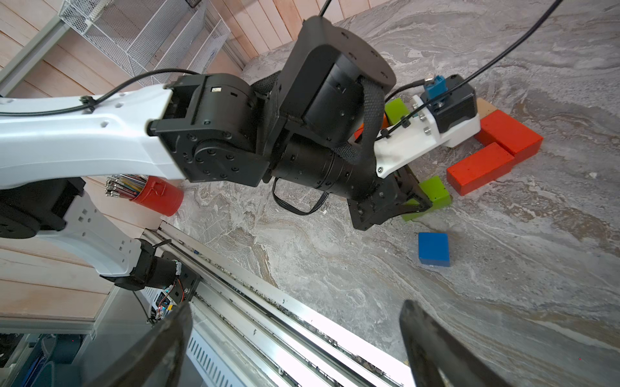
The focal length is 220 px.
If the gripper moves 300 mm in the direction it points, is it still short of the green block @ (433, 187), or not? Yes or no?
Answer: No.
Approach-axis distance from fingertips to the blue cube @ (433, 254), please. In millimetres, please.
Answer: Approx. 134 mm.
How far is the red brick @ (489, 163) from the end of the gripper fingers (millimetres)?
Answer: Approx. 297 mm.
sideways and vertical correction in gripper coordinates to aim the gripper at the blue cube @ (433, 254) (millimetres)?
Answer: Right by 158 mm, down by 87 mm.
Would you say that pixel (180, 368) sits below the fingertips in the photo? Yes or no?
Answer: Yes.
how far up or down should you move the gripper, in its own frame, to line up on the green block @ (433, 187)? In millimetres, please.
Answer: Down by 34 mm.
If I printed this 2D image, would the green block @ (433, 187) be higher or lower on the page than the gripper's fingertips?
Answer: Higher.
